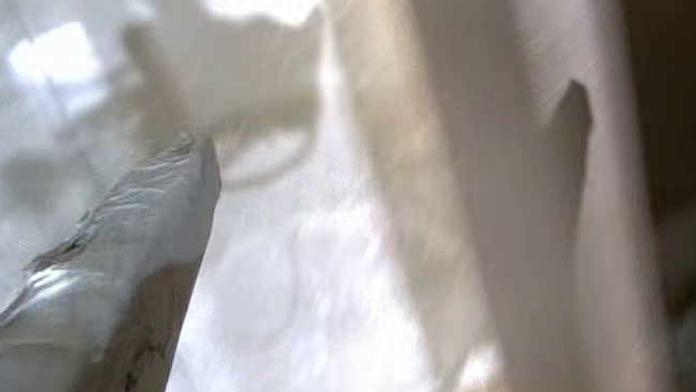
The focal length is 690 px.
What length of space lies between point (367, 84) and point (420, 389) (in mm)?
326

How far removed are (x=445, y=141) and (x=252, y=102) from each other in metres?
0.178

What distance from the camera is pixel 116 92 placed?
60.7cm

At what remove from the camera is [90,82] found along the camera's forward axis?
604mm

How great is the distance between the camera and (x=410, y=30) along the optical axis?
61.0cm

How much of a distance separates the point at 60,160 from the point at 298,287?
237 mm

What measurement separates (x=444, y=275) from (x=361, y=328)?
10.0 centimetres

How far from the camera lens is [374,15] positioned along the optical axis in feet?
1.976

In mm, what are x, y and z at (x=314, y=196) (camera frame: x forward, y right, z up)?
(650, -30, 0)

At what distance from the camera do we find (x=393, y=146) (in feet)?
2.103

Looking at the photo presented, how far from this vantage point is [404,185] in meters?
0.653

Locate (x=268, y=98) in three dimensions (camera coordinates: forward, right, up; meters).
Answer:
(0.617, -0.068, 0.086)

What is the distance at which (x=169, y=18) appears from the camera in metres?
0.591

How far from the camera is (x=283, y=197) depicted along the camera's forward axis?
2.124 feet

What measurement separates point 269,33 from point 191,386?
13.96 inches

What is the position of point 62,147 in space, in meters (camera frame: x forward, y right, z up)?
(0.620, -0.241, 0.041)

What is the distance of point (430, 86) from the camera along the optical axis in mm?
627

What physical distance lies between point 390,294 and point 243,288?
0.142 metres
